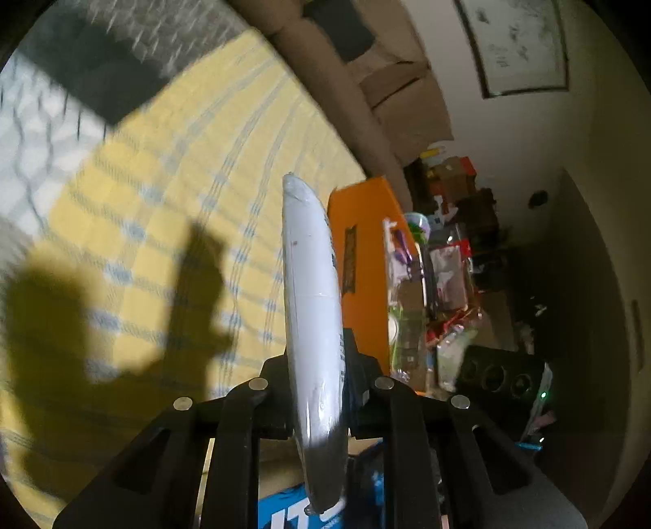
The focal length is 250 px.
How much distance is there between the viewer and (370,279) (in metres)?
0.263

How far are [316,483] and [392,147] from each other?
168.8 centimetres

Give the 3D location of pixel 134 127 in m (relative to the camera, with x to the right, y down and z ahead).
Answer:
(-0.133, -0.103, 0.121)

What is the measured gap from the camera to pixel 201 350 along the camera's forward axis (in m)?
0.153

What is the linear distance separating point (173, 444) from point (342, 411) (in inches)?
2.37

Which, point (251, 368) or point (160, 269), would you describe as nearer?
point (160, 269)

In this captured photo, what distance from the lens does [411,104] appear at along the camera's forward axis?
1202mm

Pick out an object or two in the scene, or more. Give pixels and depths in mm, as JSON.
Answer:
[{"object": "yellow checked cloth", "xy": [163, 204], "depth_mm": 144}, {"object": "orange box", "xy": [366, 244], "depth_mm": 290}, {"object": "flat white packet", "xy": [311, 285], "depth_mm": 95}]

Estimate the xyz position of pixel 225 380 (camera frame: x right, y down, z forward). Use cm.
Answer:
(-6.9, 8.0, 16.2)

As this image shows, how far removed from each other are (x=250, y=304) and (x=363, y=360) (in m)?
0.125

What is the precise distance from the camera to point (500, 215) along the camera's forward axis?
8.144 ft

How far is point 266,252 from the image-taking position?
0.234 metres

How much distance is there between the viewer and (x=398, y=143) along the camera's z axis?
1412mm

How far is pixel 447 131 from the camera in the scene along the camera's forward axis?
136.5 cm

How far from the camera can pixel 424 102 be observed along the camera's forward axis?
1194mm

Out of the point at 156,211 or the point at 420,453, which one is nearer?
the point at 420,453

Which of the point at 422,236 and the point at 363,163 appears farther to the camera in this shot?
the point at 363,163

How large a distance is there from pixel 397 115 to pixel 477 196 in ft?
4.721
